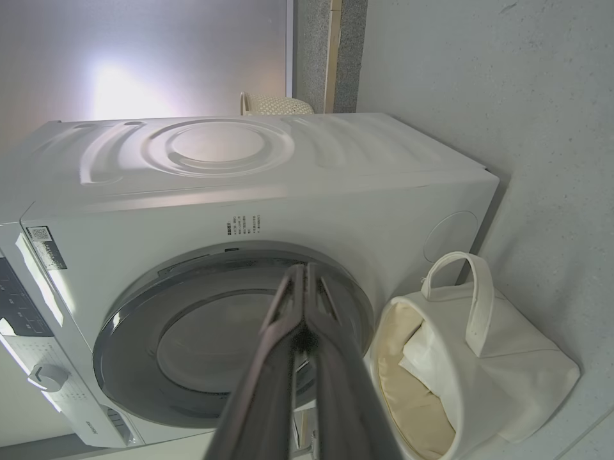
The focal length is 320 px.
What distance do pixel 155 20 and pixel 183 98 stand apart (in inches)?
9.00

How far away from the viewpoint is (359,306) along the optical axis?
0.49 metres

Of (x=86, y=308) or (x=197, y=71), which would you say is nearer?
(x=86, y=308)

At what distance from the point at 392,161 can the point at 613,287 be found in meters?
0.33

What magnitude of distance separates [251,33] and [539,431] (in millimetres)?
1215

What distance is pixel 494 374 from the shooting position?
1.270ft

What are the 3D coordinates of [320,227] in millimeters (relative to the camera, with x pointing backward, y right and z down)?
(-434, 19, -5)

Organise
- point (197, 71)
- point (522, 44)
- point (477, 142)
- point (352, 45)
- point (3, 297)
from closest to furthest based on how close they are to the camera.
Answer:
point (3, 297)
point (522, 44)
point (477, 142)
point (352, 45)
point (197, 71)

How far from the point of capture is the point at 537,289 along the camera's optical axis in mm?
465

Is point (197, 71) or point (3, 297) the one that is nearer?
point (3, 297)

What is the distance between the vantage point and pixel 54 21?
844 millimetres

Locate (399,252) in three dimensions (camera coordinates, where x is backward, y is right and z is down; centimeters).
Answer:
(-50.0, 14.7, 3.5)

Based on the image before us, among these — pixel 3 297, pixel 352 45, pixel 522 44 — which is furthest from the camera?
pixel 352 45

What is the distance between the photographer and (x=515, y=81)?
0.46 m

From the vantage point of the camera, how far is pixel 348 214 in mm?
434

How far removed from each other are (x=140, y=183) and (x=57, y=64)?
840mm

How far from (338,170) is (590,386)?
453 millimetres

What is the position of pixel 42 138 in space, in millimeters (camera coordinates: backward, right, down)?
(-518, -452, -157)

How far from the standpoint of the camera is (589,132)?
381mm

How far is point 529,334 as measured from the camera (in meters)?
0.44

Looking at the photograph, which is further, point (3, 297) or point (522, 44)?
point (522, 44)

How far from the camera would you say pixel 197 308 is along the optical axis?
483 mm

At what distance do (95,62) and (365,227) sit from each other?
100.1 centimetres
